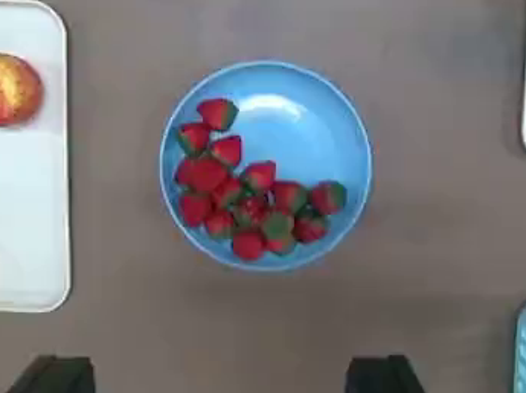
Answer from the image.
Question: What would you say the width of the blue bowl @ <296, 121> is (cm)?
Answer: About 19.8 centimetres across.

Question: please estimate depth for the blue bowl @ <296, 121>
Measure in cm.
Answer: Somewhere near 56.4 centimetres.

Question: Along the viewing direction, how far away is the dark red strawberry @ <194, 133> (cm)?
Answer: Its depth is about 54.2 centimetres.

